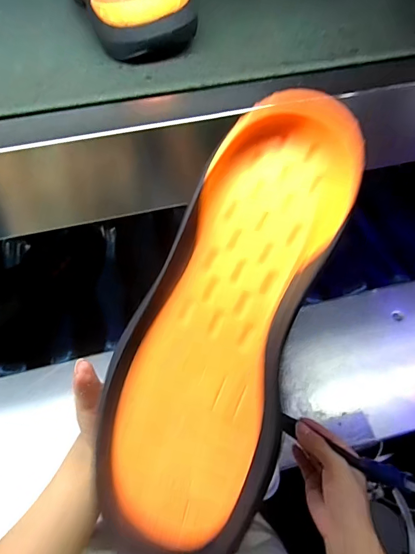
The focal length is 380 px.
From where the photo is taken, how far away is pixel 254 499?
23.7 centimetres

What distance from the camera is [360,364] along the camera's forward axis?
649 millimetres

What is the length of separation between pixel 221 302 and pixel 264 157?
10.5 cm

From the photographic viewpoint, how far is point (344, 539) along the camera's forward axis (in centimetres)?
36.9

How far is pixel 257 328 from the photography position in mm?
254

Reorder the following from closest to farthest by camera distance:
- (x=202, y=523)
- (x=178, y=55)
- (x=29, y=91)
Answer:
(x=202, y=523)
(x=29, y=91)
(x=178, y=55)

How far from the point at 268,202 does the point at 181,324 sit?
0.336 feet

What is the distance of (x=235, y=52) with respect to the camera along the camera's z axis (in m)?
0.379

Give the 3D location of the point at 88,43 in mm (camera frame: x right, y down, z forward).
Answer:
(-125, -245, 394)

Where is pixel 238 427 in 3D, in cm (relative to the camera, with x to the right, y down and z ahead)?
(2.0, 9.6, 24.8)

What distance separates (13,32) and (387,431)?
27.83 inches

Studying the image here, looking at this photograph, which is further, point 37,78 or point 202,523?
point 37,78

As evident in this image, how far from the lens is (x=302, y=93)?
9.69 inches

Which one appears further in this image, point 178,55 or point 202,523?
point 178,55

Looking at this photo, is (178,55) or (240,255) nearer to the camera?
(240,255)

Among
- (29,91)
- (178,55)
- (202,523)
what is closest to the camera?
(202,523)

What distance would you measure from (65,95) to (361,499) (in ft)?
1.540

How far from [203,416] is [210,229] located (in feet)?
0.407

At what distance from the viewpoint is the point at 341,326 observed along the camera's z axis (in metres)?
0.669

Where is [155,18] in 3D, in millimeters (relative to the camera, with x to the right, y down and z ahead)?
(-46, -226, 330)

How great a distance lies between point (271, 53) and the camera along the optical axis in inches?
14.91

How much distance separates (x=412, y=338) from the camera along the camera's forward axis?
67.7 cm

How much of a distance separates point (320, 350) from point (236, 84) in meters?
0.449
